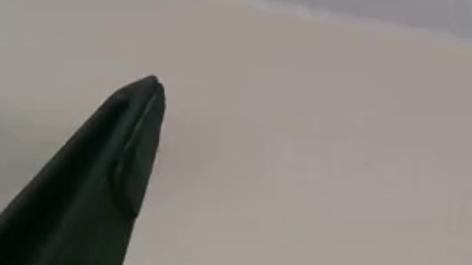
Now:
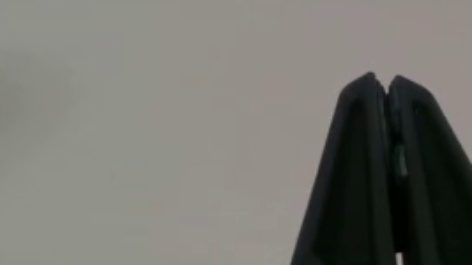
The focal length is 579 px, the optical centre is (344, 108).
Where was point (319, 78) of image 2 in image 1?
[319, 142]
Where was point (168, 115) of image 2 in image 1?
[182, 166]
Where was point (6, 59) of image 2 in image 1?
[44, 109]
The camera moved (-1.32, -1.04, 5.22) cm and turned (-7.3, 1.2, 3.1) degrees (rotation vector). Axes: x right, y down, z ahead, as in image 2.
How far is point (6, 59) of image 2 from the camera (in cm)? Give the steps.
In image 1: (44, 109)
Lens distortion: small
With the camera's turn undone = (44, 109) rotated by (7.3, -1.2, -3.1) degrees = (25, 51)
Disparity in x = 25 − 6 = 19 px
Pixels from centre = 25 − 344 = -319 px
Depth = (focal length × move right − pixels from centre × move ahead) ÷ disparity = (579 × (-1.32) − (-319) × 5.22) ÷ 19 = (-764.28 − (-1665.18)) ÷ 19 = 900.9 ÷ 19 = 47.4 cm
